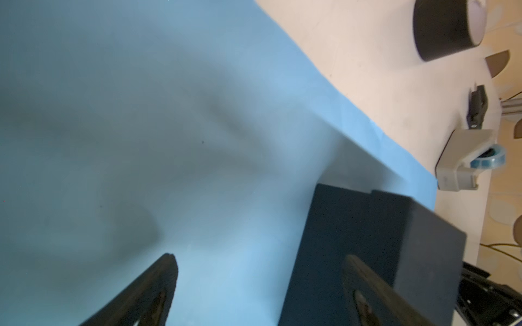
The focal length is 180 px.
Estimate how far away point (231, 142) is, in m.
0.13
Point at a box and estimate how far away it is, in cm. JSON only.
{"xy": [353, 239], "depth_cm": 12.9}
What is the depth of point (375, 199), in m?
0.13
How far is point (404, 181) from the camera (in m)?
0.26
